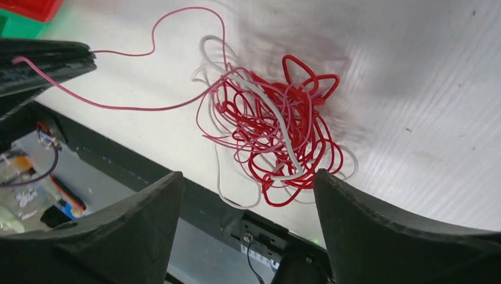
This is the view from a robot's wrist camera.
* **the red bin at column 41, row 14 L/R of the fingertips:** left
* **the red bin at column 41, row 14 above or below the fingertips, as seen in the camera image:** above
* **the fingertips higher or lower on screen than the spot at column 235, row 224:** higher
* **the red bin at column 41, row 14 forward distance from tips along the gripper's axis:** 16.3cm
